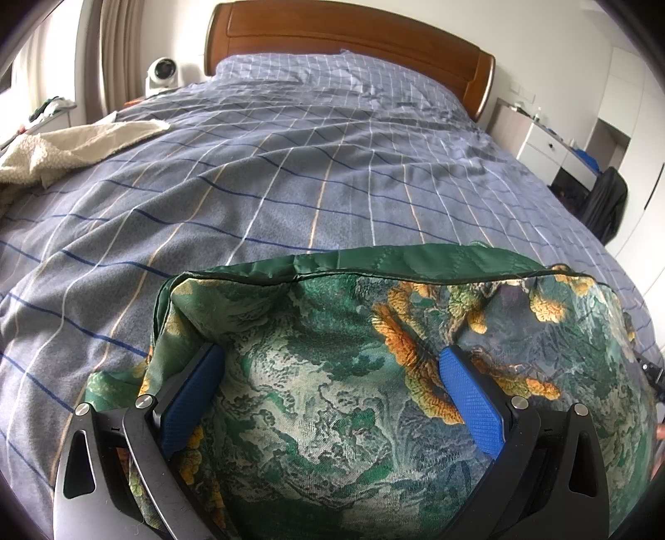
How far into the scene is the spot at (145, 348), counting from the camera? 10.3 centimeters.
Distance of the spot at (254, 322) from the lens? 12.2 centimeters.
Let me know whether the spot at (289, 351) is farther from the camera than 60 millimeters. Yes.
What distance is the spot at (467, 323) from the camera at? 12.8 centimeters.
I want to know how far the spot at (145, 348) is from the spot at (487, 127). 218.2 centimeters.
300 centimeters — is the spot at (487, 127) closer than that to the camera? Yes.
